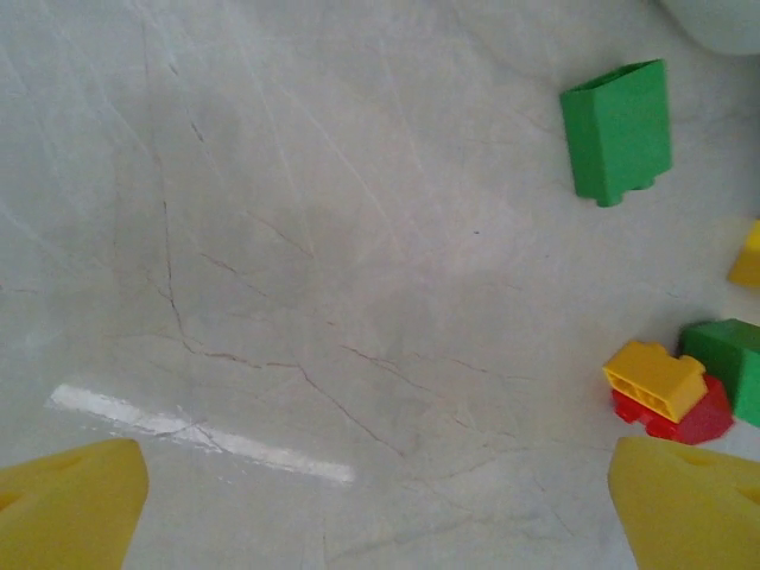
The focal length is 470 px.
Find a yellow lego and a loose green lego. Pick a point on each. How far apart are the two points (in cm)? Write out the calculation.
Yellow lego: at (653, 378), depth ≈ 19.0 cm
Loose green lego: at (615, 131), depth ≈ 15.4 cm
Offset across the image ≈ 9.6 cm
Depth offset = 19.0 - 15.4 = 3.6 cm
Straight-line distance = √(offset across the image² + depth offset²) = √(9.6² + 3.6²) = 10.3 cm
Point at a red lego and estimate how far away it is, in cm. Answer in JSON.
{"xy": [698, 422], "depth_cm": 19.2}
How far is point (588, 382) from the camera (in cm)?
20.7
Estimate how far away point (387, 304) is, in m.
0.158
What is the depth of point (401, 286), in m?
0.158
